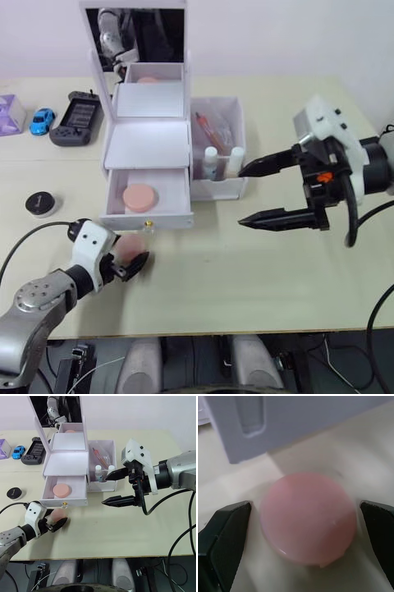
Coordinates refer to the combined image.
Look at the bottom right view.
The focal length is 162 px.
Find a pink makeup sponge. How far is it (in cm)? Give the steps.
Pixel: (307, 517)
Edges: (267, 492), (350, 544)
Span in pixels = √((350 − 267)² + (544 − 492)²) = 98 px
Physical span ≈ 5.3 cm
Distance = focal length × physical span ÷ span in pixels = 162 × 5.3 ÷ 98 = 8.8 cm
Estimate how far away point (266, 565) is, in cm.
7.9
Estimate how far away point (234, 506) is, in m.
0.090
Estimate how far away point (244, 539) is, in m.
0.088
